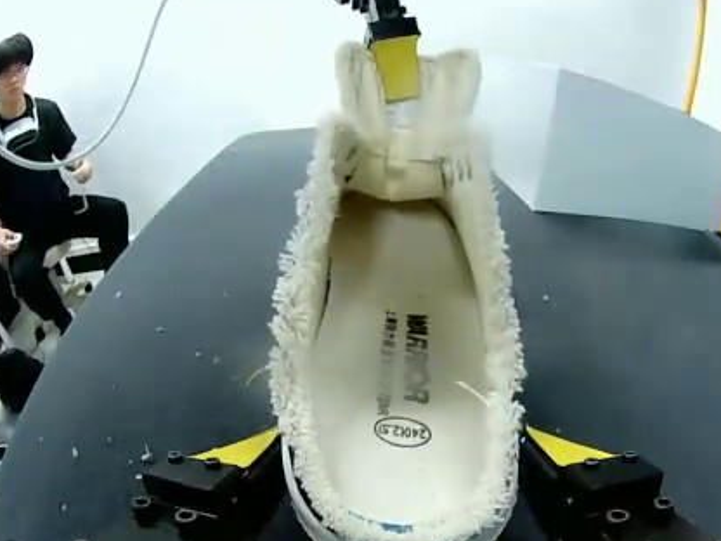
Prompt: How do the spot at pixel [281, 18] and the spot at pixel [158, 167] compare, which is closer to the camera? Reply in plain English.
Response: Comparing the spot at pixel [281, 18] with the spot at pixel [158, 167], the nearer to the camera is the spot at pixel [281, 18].

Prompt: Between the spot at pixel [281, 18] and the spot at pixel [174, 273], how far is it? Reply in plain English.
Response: distance from the spot at pixel [174, 273] to the spot at pixel [281, 18] is roughly 134.8 cm

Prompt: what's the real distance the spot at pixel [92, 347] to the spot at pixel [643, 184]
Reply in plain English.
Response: Measured point to point, the spot at pixel [92, 347] and the spot at pixel [643, 184] are 49.0 cm apart.

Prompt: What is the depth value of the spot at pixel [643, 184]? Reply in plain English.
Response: The distance between the lens and the spot at pixel [643, 184] is 29.3 cm.

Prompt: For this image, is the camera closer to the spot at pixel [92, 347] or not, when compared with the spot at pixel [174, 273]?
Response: yes

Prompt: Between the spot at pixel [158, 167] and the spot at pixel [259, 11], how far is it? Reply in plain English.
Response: The direct distance between the spot at pixel [259, 11] and the spot at pixel [158, 167] works out to 81.9 cm.

